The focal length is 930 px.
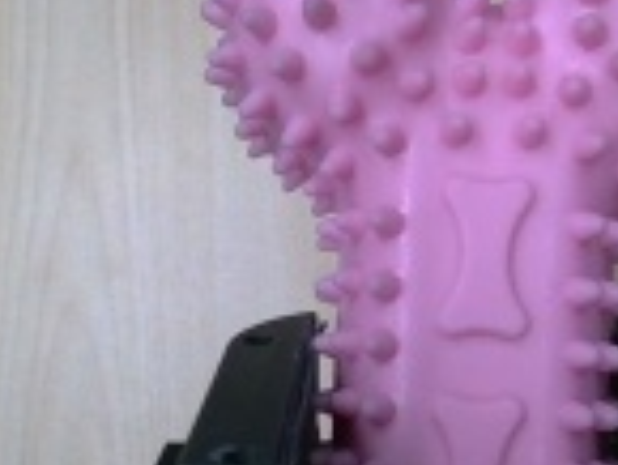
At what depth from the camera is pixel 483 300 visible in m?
0.079

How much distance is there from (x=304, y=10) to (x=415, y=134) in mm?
15

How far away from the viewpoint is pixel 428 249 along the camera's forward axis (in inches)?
3.23

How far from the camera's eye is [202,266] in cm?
23.9

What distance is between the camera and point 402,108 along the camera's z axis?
0.086 metres

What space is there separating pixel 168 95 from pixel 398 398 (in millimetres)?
188

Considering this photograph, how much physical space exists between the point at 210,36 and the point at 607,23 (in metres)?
0.185

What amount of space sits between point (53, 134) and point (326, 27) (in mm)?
186

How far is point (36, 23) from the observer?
27.1 centimetres

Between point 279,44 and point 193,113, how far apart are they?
16.7 cm

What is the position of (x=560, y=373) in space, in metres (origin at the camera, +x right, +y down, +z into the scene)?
(0.022, 0.012, 0.078)

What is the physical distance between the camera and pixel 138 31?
0.865 feet

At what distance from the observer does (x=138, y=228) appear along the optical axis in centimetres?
24.5

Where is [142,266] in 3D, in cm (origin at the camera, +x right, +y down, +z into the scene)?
(-4.2, 0.9, 24.2)

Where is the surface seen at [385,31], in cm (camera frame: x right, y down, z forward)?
(0.7, -1.8, 8.6)

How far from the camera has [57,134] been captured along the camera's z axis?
0.848 feet

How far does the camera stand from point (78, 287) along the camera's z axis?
243 millimetres
